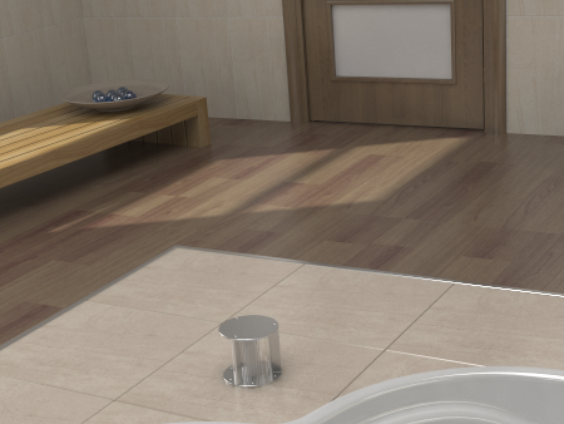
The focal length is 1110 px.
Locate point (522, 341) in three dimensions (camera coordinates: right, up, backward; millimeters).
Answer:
(616, -334, -2871)

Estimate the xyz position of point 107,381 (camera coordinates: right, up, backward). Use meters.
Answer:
(-0.45, -0.43, -2.81)

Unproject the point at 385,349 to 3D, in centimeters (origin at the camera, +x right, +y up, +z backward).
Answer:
(27, -36, -289)

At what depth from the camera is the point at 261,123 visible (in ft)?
17.8

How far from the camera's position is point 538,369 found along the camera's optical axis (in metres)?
2.67

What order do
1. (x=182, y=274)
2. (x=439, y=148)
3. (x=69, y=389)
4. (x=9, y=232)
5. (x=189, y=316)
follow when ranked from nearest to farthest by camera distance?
(x=69, y=389) → (x=189, y=316) → (x=182, y=274) → (x=9, y=232) → (x=439, y=148)

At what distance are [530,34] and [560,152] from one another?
53 centimetres

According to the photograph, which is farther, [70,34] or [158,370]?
[70,34]

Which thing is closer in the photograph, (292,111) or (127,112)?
(127,112)

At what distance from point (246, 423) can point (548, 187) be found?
1987mm

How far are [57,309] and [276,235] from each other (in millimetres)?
853

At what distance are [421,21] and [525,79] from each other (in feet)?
1.75

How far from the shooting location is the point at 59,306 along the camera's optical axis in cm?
333

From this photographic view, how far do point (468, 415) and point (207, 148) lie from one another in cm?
262

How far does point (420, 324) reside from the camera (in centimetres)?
302

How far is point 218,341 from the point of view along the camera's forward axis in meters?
3.00

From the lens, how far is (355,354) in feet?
9.40

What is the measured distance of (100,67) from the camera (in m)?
5.88

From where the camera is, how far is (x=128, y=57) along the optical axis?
577cm

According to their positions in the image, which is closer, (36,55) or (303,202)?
(303,202)

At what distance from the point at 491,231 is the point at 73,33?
2919mm

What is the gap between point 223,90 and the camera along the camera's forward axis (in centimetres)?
554

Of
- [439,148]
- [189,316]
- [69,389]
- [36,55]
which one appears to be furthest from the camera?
[36,55]
